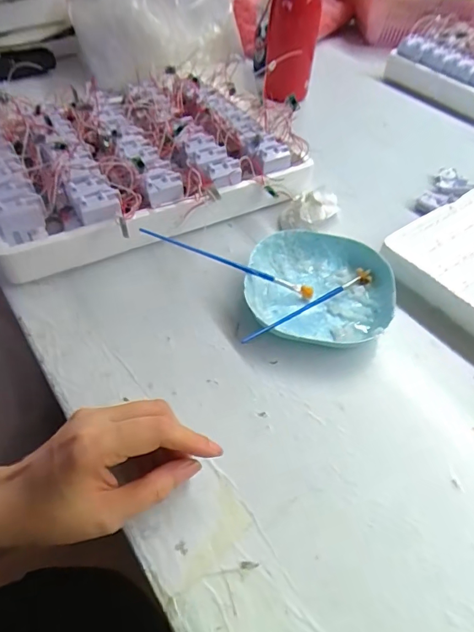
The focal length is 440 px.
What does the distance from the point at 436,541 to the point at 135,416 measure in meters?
0.208

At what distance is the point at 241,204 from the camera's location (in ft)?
1.544

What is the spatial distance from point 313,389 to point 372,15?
82.1cm

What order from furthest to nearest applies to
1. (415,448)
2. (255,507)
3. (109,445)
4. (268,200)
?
(268,200) → (415,448) → (255,507) → (109,445)

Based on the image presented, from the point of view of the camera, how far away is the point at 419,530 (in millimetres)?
283

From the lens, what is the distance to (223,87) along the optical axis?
23.40 inches

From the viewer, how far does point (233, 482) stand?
0.978 ft

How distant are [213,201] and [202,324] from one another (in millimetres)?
138

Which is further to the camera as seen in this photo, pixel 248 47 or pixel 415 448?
pixel 248 47

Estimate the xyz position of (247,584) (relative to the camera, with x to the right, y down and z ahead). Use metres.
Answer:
(0.006, 0.159, 0.259)

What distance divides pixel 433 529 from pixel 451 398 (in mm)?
107

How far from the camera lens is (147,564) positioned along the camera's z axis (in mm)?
263

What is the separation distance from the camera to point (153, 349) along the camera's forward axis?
0.369m

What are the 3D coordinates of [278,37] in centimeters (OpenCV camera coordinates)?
(6.1, -41.3, 64.8)

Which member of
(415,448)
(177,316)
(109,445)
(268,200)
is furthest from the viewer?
(268,200)

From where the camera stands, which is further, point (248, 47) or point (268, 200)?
point (248, 47)

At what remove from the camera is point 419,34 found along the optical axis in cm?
74.2

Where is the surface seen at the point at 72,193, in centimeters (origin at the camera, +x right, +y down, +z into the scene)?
(-15.4, -11.5, 41.0)

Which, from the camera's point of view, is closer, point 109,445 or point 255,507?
point 109,445

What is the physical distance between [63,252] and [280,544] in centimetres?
30.1

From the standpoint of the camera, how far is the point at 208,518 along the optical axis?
28.2 cm

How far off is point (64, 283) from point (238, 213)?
0.642 ft

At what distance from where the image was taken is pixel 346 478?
0.303 metres
